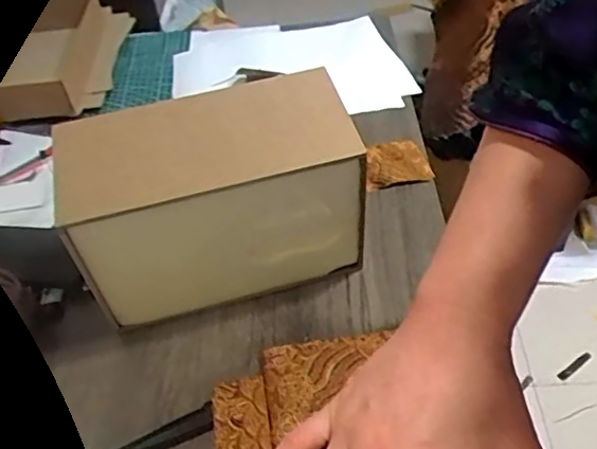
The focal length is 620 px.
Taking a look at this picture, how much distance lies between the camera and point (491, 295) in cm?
32.6

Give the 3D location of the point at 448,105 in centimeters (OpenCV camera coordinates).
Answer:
(26.4, -21.0, 110.0)

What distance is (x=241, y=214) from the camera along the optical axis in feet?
1.808

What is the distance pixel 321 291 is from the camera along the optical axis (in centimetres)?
64.7

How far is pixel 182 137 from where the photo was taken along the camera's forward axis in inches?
21.69

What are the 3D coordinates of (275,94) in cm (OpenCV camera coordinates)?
(-2.1, -12.0, 57.7)

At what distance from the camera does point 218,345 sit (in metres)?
0.614

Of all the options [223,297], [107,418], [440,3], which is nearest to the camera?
[107,418]

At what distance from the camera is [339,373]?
1.222 feet

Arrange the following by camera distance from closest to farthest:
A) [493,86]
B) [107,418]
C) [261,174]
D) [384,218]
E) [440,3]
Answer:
1. [493,86]
2. [261,174]
3. [107,418]
4. [384,218]
5. [440,3]

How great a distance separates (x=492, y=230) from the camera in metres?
0.339

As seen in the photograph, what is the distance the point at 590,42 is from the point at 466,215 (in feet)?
0.354

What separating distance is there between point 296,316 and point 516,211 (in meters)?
0.336

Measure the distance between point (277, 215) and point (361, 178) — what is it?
8.2 centimetres

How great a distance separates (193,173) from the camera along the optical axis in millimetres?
529

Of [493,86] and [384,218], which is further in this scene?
[384,218]

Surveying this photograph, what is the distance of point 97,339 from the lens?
63.5cm

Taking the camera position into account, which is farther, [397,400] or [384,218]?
[384,218]

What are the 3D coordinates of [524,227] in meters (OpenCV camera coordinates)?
(0.121, 0.001, 0.334)

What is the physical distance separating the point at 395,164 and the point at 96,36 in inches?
25.00

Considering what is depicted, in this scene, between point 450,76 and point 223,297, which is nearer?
point 223,297

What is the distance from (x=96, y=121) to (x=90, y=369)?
9.36 inches

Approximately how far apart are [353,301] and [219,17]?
962 millimetres
